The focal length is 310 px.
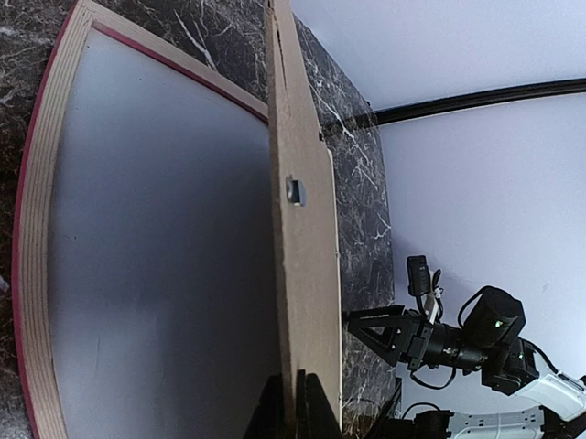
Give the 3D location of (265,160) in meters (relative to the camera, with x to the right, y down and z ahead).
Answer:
(-0.018, -0.058, 0.297)

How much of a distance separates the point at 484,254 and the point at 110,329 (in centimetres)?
78.9

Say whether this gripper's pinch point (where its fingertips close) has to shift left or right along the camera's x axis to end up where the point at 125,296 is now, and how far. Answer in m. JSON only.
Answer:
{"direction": "left", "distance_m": 0.092}

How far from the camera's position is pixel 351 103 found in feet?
1.897

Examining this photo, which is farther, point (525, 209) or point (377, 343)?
point (525, 209)

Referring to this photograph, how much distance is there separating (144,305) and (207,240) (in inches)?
2.70

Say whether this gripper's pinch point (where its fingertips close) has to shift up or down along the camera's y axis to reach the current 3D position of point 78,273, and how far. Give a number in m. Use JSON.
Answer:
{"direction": "up", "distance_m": 0.027}

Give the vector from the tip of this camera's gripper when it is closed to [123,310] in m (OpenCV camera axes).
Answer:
(-0.093, -0.004, 0.063)

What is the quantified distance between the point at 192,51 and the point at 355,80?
0.536 m

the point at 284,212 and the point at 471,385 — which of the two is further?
the point at 471,385

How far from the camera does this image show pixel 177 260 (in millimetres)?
195

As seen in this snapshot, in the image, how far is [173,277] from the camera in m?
0.191

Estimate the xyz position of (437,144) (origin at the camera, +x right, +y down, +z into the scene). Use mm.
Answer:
(410, -203, 762)

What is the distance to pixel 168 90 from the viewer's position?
0.658ft

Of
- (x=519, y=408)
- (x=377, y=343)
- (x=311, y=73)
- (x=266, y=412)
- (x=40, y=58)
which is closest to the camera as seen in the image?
(x=266, y=412)

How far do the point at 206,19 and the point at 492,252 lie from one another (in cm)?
76.7

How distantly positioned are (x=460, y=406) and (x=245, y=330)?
0.762 m

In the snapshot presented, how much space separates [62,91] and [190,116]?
10.0 cm

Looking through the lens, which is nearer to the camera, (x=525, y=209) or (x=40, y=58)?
(x=40, y=58)

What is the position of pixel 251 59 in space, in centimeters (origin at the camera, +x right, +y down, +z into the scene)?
(-3.5, -16.6, 29.6)

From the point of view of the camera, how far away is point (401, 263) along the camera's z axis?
0.757 metres

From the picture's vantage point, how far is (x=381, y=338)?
373mm

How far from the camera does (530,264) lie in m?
0.605

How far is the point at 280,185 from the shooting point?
3.28 inches

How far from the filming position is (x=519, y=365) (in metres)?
0.312

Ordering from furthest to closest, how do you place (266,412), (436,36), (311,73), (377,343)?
(436,36) > (311,73) > (377,343) > (266,412)

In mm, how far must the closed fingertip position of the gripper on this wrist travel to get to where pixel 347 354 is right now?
372
